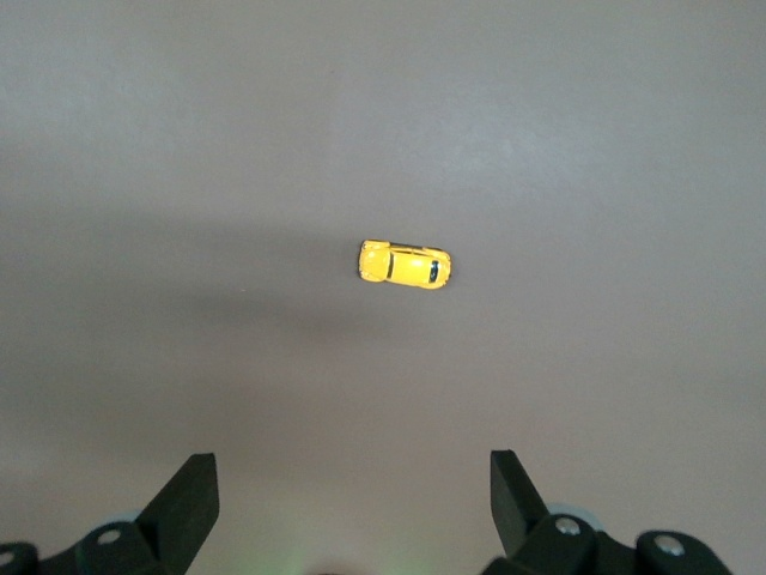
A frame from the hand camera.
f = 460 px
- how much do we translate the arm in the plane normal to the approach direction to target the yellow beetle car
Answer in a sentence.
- Move 0.033 metres right and 0.047 metres up to align with the yellow beetle car.
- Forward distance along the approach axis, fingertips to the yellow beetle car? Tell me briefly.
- About 0.356 metres, forward only.
